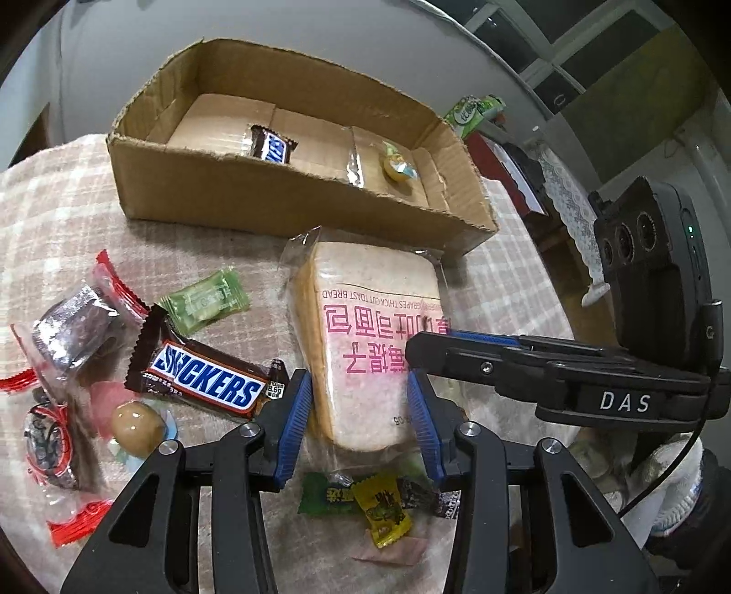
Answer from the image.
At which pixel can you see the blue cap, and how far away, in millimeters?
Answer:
No blue cap in view, so I can't say.
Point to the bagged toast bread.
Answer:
<375, 338>
